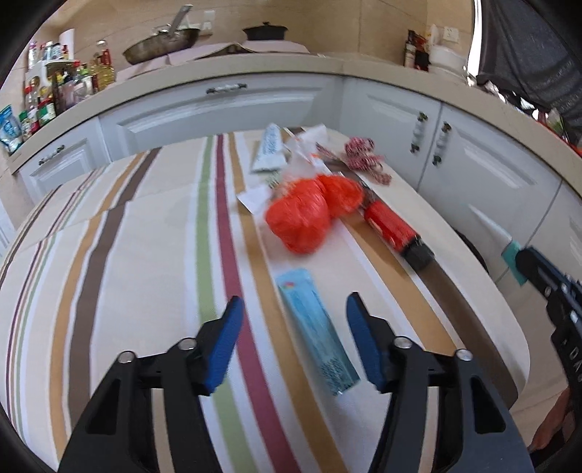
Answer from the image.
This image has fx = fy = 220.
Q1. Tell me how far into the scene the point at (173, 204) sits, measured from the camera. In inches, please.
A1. Its depth is about 8.5 in.

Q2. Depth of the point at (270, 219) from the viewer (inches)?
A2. Estimated at 5.9 in.

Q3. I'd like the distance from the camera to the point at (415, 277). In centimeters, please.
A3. The depth is 15.6 cm.

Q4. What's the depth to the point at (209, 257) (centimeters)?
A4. Somewhere near 16.6 cm.

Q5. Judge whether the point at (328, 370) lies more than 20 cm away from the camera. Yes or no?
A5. no

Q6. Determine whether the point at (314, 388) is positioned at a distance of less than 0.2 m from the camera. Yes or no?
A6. yes

